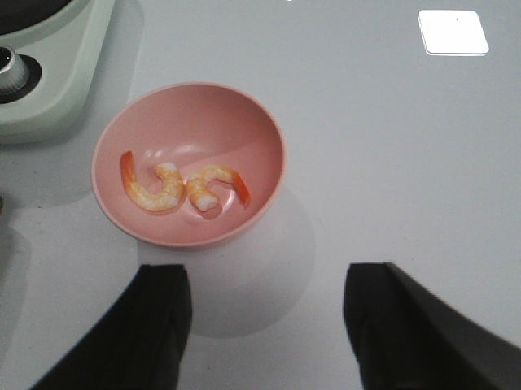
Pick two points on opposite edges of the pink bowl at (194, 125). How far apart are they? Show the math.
Real size: about 13.2 cm
Opposite edges: (92, 165), (284, 165)
Size in the image = 284 - 92 = 192 px
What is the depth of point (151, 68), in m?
0.401
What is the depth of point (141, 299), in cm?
9.4
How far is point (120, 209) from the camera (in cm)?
28.2
